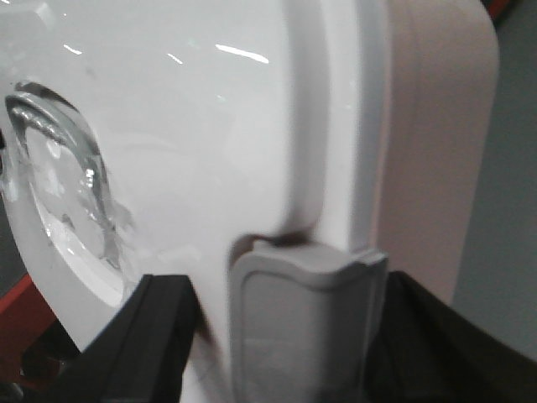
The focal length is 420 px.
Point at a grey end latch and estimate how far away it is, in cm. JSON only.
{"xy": [306, 301], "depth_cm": 7.9}
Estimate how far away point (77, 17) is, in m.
0.118
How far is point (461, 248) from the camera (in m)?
0.131
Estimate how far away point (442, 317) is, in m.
0.085
